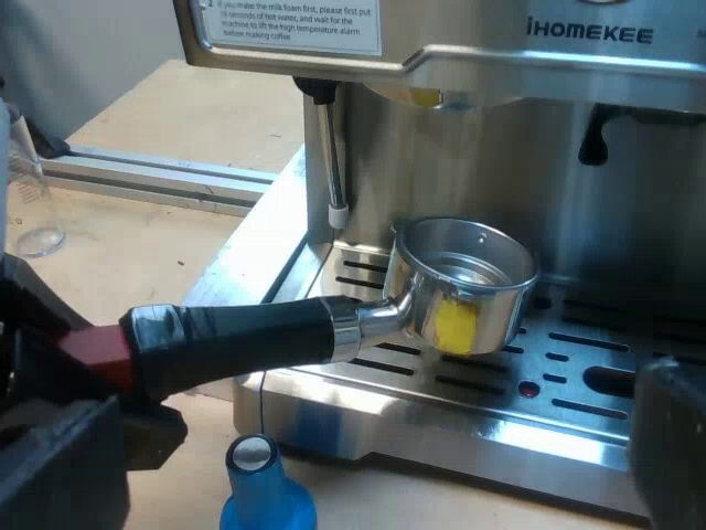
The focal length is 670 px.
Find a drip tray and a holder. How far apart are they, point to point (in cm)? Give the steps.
Drip tray: at (574, 375), depth ≈ 36.1 cm
Holder: at (458, 293), depth ≈ 25.8 cm
Gap across the image ≈ 8.9 cm
Depth gap = 36.1 − 25.8 = 10.3 cm
Total distance = √(gap across the image² + depth gap²) = √(8.9² + 10.3²) = 13.6 cm
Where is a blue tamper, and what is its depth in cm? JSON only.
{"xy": [259, 491], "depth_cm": 31.6}
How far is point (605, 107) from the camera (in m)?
0.307
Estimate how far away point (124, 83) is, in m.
1.489
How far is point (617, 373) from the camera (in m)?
0.363
